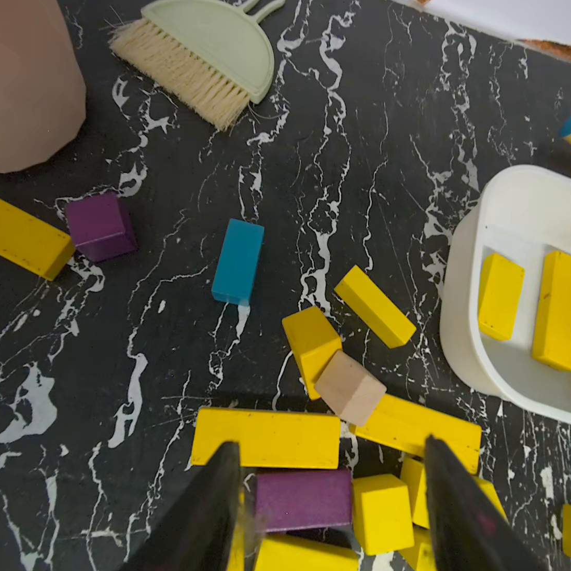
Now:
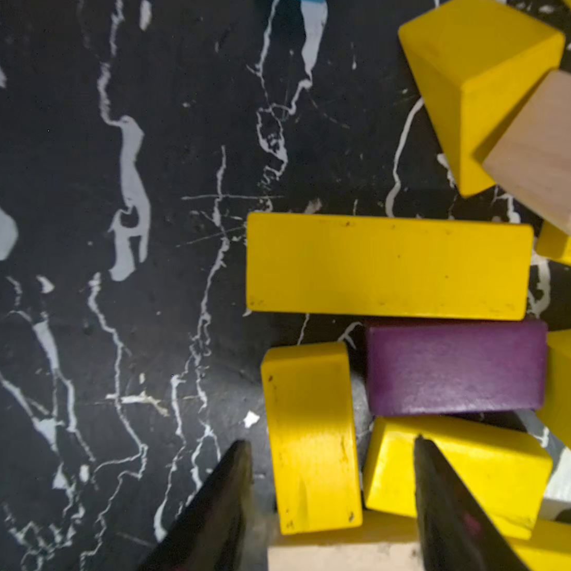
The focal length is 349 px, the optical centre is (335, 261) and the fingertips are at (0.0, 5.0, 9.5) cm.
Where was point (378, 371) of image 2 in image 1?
[261, 503]
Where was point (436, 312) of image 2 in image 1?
[293, 465]
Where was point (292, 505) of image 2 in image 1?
out of view
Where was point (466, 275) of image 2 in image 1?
[308, 443]
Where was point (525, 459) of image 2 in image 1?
[342, 560]
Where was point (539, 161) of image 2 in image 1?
[331, 388]
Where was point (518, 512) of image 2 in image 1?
out of view
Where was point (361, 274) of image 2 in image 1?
[254, 443]
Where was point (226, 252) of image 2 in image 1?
[181, 430]
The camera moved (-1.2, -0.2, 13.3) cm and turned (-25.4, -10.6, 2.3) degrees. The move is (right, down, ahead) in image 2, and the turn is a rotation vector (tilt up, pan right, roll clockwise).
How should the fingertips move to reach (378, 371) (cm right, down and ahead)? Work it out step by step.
Same point in image 1: (261, 503)
Lens distortion: small, but non-square pixels can throw off triangulation
Depth ≈ 11.4 cm
Right of the camera ≈ 1.4 cm
Down from the camera ≈ 3.4 cm
From the fingertips = (right, down, depth) − fingertips = (1.4, 3.4, 11.4) − (0.0, 5.0, 9.5) = (1.4, -1.6, 1.9) cm
Between the fingers? no
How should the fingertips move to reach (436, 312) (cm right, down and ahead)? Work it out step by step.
Same point in image 1: (293, 465)
Lens distortion: small
Without the rotation = (293, 465) rotated by (25.4, 10.6, -2.3) degrees = (364, 290)
Disparity in x = 364 − 436 = -72 px
Pixels from centre = 364 − 335 = 29 px
Depth = (focal length × move right − pixels from centre × move ahead) ÷ disparity = (349 × (-1.2) − 29 × 13.3) ÷ (-72) = (-418.8 − 385.7) ÷ (-72) = -804.5 ÷ (-72) = 11.2 cm
Right of the camera = (x − centre x) × depth ÷ focal length = (436 − 335) × 11.2 ÷ 349 = 3.2 cm
Down from the camera = (y − centre y) × depth ÷ focal length = (312 − 261) × 11.2 ÷ 349 = 1.6 cm
From the fingertips = (right, down, depth) − fingertips = (3.2, 1.6, 11.2) − (0.0, 5.0, 9.5) = (3.2, -3.4, 1.7) cm
Between the fingers? no
